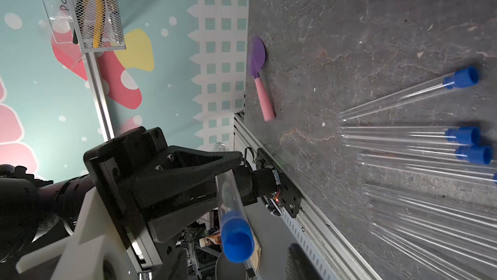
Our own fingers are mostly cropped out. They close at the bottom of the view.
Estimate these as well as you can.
Does the tube at (x=465, y=78) lie closer than 10 cm to the tips of the claw?
=> no
